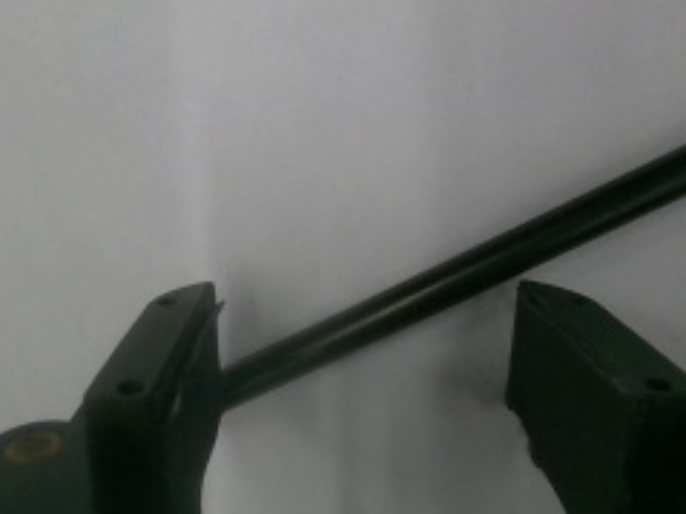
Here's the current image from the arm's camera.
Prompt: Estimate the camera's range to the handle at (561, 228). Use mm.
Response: 105 mm

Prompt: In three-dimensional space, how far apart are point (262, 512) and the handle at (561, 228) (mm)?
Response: 75 mm

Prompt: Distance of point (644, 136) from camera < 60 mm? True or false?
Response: False

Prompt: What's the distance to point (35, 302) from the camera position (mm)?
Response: 118 mm

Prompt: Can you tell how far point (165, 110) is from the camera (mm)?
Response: 113 mm

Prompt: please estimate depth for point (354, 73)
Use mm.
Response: 110 mm

